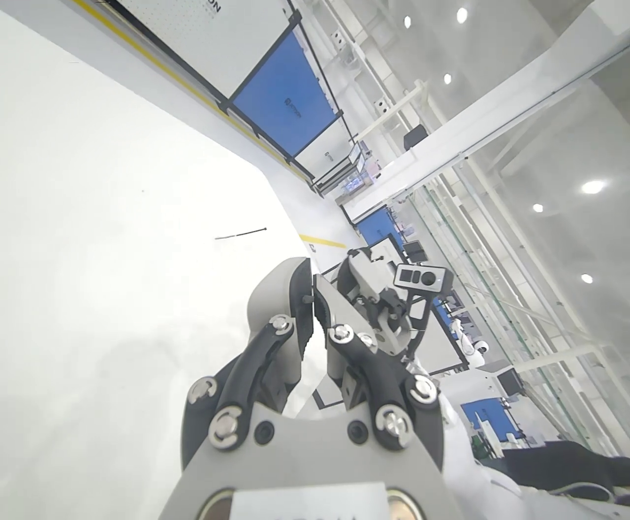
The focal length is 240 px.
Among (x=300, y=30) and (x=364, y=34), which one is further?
(x=364, y=34)

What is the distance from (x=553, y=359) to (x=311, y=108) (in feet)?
17.79

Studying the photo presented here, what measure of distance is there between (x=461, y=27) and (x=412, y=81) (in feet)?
4.65

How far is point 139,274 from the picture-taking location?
237 millimetres

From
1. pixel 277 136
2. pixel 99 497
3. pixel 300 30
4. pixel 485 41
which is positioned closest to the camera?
pixel 99 497

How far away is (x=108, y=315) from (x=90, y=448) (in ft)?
0.33

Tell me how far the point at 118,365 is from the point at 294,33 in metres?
2.39

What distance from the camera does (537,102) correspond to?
7.341ft

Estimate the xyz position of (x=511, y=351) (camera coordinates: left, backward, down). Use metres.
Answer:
(-4.072, -4.400, 1.567)

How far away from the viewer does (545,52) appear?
222.2 cm

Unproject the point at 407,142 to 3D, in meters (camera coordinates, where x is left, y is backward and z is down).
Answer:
(-1.541, -3.463, -2.045)

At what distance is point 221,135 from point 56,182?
1842 mm

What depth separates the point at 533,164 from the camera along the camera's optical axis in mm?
3181

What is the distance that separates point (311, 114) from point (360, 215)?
1.76m

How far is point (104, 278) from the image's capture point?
20.8cm

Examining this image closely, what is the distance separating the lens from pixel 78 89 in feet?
0.88

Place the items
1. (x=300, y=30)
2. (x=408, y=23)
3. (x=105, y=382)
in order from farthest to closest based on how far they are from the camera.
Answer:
(x=408, y=23) > (x=300, y=30) > (x=105, y=382)

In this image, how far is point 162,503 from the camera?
16.2 cm

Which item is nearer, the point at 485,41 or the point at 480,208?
the point at 485,41

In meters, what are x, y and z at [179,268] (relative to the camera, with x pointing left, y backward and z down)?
(0.165, -0.282, -0.006)

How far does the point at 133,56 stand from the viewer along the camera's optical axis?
123.5 cm

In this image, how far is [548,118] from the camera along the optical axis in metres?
2.67

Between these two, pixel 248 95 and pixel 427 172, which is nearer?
pixel 248 95
